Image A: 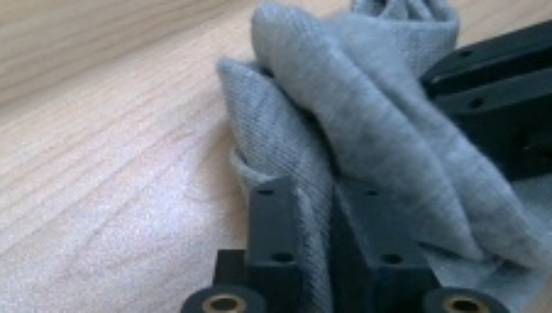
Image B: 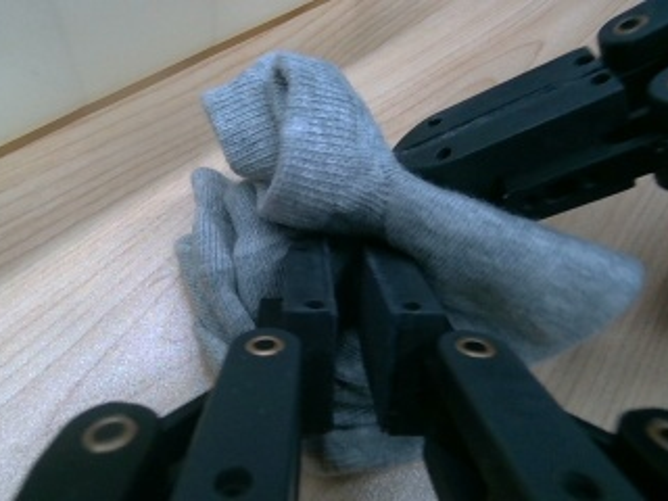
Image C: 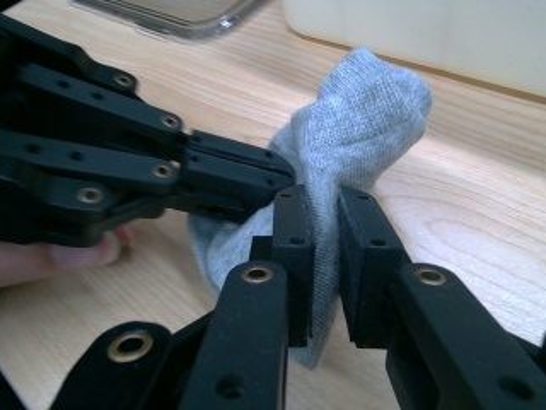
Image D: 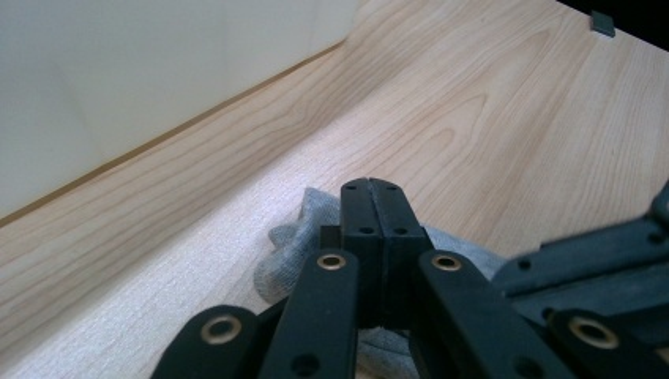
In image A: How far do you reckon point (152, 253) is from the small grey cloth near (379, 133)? 53 mm.
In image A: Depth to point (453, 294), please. 68 mm.
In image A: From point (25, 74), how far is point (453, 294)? 113 mm.
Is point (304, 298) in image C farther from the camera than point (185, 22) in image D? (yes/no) No.
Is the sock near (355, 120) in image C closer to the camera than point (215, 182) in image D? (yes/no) Yes.
